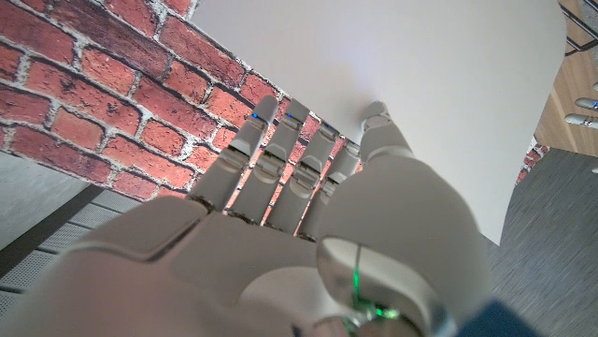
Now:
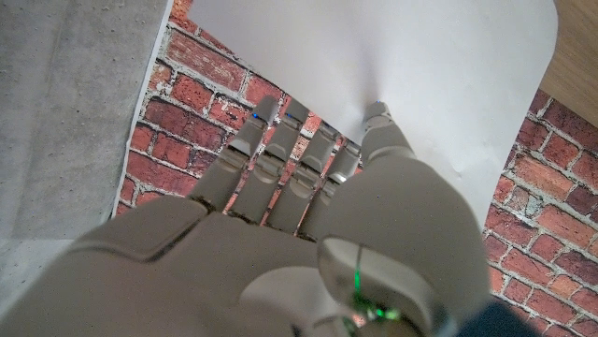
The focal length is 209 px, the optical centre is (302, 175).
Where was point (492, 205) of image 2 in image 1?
hidden
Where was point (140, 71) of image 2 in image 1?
out of view
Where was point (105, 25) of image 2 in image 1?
out of view
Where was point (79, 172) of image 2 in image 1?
out of view
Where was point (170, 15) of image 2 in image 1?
out of view
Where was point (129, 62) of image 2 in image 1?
out of view
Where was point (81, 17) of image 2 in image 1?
out of view
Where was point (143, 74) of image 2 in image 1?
out of view
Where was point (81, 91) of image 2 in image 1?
out of view
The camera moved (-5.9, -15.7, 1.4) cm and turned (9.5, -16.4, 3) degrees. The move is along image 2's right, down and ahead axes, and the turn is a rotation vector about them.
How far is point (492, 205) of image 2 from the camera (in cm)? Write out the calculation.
Match in image 1: hidden, so can't triangulate
Depth by eye ≈ 53.7 cm
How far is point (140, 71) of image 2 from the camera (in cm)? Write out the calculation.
Match in image 1: out of view, so can't triangulate
Depth by eye ≈ 46.2 cm
